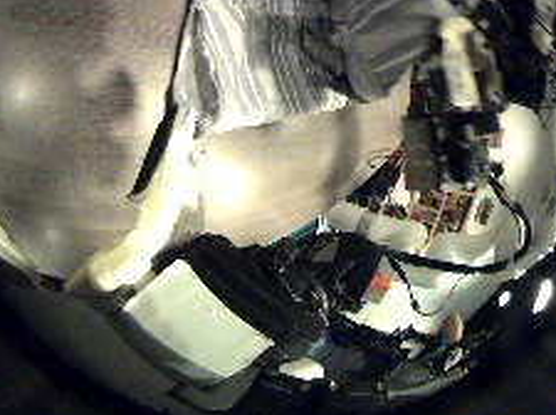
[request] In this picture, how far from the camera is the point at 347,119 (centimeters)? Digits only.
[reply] 37.2
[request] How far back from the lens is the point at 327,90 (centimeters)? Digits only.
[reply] 25.9
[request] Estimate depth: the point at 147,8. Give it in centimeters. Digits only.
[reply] 7.6
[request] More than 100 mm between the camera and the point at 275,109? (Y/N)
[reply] Y
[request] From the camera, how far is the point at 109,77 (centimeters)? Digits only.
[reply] 10.1
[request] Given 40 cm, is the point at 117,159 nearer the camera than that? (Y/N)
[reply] Y
